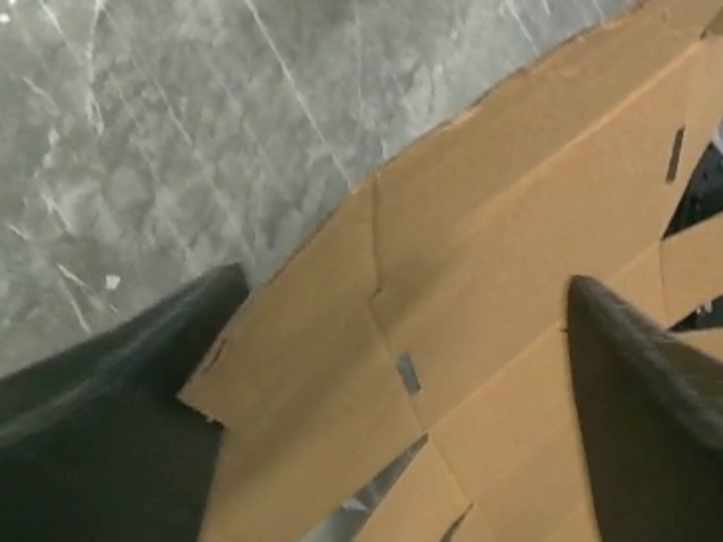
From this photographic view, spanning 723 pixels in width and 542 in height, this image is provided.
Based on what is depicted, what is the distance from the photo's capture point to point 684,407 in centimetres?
8.3

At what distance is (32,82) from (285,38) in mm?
139

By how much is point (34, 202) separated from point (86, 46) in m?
0.079

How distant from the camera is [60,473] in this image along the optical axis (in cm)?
8.3

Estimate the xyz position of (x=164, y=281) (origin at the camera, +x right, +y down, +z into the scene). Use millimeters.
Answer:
(-83, 4, 343)

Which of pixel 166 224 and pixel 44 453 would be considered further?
pixel 166 224

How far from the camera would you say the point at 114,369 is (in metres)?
0.099

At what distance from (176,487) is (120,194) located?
0.245 m

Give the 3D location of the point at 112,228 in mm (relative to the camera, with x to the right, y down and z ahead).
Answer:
(-103, -19, 336)

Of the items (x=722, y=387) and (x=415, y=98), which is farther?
(x=415, y=98)

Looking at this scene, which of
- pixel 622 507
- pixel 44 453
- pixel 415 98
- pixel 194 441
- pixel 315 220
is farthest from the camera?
pixel 415 98

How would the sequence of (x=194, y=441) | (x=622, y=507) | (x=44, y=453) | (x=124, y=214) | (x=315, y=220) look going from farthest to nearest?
1. (x=315, y=220)
2. (x=124, y=214)
3. (x=194, y=441)
4. (x=622, y=507)
5. (x=44, y=453)

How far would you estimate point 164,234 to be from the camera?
34.9 centimetres

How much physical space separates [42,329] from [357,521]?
0.158m

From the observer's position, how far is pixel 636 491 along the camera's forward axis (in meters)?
0.096

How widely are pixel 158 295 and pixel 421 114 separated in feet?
0.673

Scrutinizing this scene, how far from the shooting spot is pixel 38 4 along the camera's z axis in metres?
0.344

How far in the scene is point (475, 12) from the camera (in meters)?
0.531

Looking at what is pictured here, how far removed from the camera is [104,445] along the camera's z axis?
0.093 metres

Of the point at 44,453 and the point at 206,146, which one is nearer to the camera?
the point at 44,453

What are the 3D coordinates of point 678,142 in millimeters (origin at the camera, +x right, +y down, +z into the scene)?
(91, -36, 213)

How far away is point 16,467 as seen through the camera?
0.075 m

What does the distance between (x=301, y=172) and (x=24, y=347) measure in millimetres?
157
